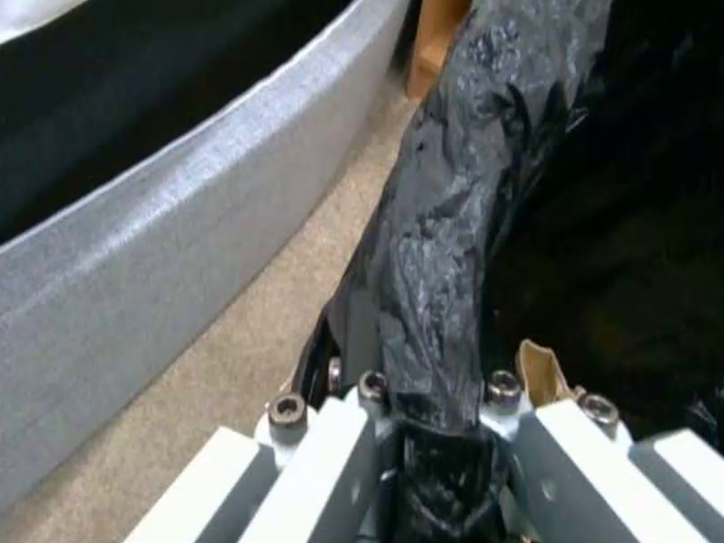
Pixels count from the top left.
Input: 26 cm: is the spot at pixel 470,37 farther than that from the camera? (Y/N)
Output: N
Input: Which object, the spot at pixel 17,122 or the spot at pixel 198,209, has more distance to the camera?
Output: The spot at pixel 198,209
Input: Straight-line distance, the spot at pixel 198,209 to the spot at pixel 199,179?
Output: 2.2 cm
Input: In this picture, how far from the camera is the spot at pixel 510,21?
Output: 12.5 cm
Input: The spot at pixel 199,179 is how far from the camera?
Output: 40.8 cm
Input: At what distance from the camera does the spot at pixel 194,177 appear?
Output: 40.6 cm
